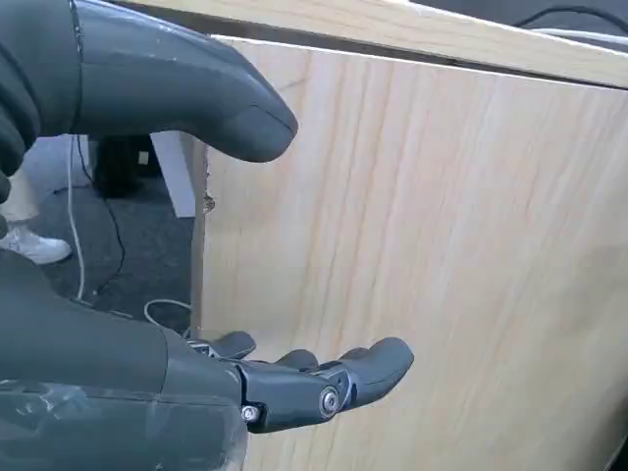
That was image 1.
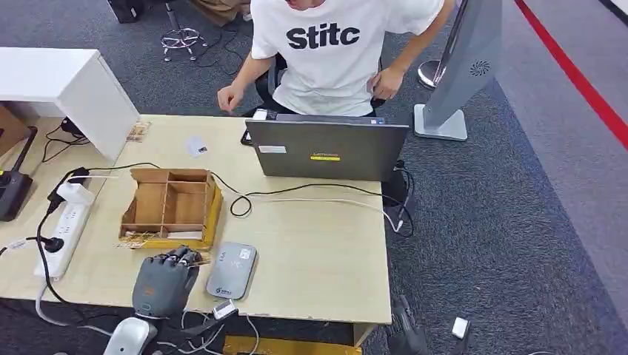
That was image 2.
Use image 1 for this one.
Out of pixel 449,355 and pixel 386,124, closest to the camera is pixel 386,124.
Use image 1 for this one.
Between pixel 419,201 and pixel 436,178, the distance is 1.4 centimetres.
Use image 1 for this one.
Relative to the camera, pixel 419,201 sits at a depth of 21.6 centimetres.
